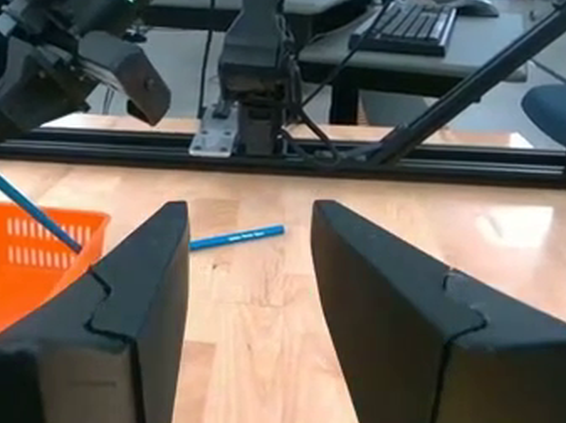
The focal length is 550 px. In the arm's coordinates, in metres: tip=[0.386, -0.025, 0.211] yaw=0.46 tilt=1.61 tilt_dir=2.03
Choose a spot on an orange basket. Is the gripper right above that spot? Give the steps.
Orange basket: at (2, 266)
Spot straight below the gripper: below the image
Gap right in the image ≈ -0.182 m
Gap up in the image ≈ 0.308 m
Image right, in the arm's axes = (cos(yaw), sin(yaw)) = (cos(0.46), sin(0.46)) = (0.896, 0.444)
Image up, in the arm's axes = (-sin(yaw), cos(yaw)) = (-0.444, 0.896)
Move = gap right · image right + gap up · image up = -0.182 · (0.896, 0.444) + 0.308 · (-0.444, 0.896) = (-0.300, 0.195) m
Goal = tip + move = (0.386, -0.025) + (-0.300, 0.195) = (0.086, 0.170) m
Distance to move = √((-0.300)² + 0.195²) = 0.358 m
Lined up (within 0.02 m)? 0.358 ≥ 0.02, so no
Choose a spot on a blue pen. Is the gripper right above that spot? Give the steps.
Blue pen: at (274, 230)
Spot straight below the gripper: below the image
Gap right in the image ≈ 0.056 m
Gap up in the image ≈ 0.367 m
Image right, in the arm's axes = (cos(yaw), sin(yaw)) = (cos(0.46), sin(0.46)) = (0.896, 0.444)
Image up, in the arm's axes = (-sin(yaw), cos(yaw)) = (-0.444, 0.896)
Move = gap right · image right + gap up · image up = 0.056 · (0.896, 0.444) + 0.367 · (-0.444, 0.896) = (-0.113, 0.354) m
Goal = tip + move = (0.386, -0.025) + (-0.113, 0.354) = (0.273, 0.329) m
Distance to move = √((-0.113)² + 0.354²) = 0.372 m
Lined up (within 0.02 m)? 0.372 ≥ 0.02, so no
